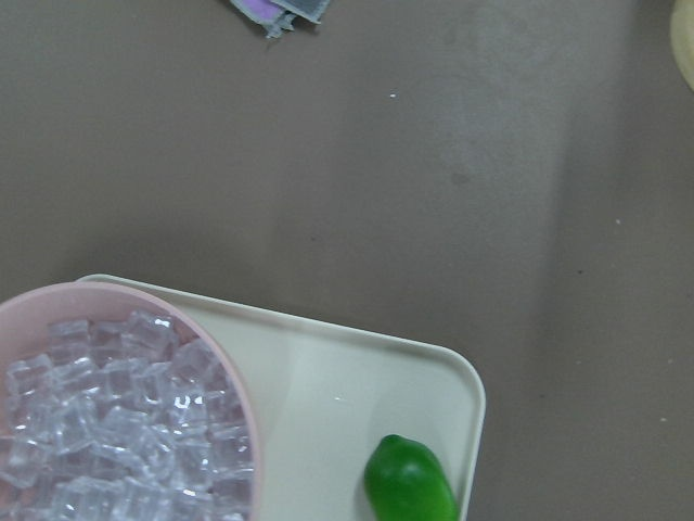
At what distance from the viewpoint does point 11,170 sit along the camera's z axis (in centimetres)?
39.8

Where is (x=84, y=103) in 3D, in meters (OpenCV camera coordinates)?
(-0.212, -0.125, 0.402)

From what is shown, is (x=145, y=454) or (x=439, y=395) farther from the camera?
(x=439, y=395)

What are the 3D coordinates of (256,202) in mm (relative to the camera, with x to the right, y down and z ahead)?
(-68, -42, 373)

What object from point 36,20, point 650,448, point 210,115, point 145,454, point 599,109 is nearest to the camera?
point 145,454

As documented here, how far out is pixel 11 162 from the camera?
399 mm

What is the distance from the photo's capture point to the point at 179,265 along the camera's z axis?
0.370 m

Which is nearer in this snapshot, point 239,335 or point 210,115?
point 239,335

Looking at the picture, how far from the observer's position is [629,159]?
0.350 m

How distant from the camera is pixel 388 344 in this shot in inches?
13.39

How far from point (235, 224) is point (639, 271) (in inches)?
11.14

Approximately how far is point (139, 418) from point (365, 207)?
7.89 inches

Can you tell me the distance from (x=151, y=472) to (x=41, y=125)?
292mm

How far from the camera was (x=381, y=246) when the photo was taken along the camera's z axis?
357 millimetres

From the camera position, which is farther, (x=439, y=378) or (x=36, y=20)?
(x=36, y=20)

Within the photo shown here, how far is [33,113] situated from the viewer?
0.405 meters

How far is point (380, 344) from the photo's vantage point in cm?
34.1

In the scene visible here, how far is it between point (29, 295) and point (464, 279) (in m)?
0.263

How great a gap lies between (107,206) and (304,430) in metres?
0.224

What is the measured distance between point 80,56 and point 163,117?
94 millimetres

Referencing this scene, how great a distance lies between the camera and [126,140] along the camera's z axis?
1.287ft

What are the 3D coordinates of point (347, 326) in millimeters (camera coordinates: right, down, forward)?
(-1, 47, 349)

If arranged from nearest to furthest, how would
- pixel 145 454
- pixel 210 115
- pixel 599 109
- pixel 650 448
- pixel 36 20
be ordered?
pixel 145 454
pixel 650 448
pixel 599 109
pixel 210 115
pixel 36 20
